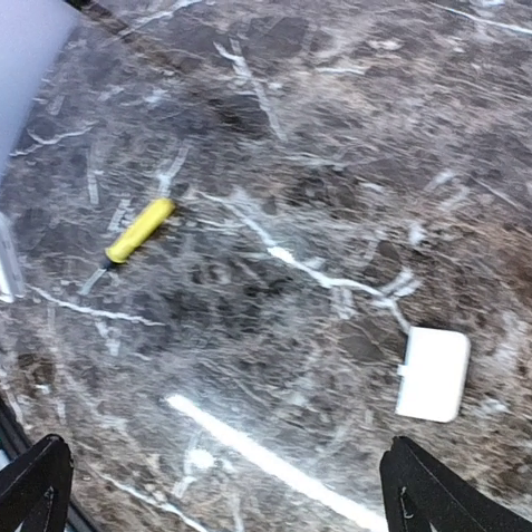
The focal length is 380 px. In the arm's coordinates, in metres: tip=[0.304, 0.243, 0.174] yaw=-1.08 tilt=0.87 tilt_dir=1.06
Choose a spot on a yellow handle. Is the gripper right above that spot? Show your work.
Yellow handle: pixel (160, 209)
Spot straight below the gripper: (366, 401)
Error right in the picture: about -0.169 m
Error up in the picture: about 0.165 m
Picture right, in the arm's axes = (cos(yaw), sin(yaw)) = (cos(-1.08), sin(-1.08)) = (0.471, -0.882)
Picture up, in the arm's axes = (-sin(yaw), cos(yaw)) = (0.882, 0.471)
Move = error right * picture right + error up * picture up = -0.169 * (0.471, -0.882) + 0.165 * (0.882, 0.471) = (0.066, 0.227) m
New position = tip + move = (0.304, 0.243) + (0.066, 0.227) = (0.370, 0.470) m
Distance to move = sqrt(0.066^2 + 0.227^2) = 0.236 m
Lined up (within 0.02 m)? 0.236 >= 0.02, so no
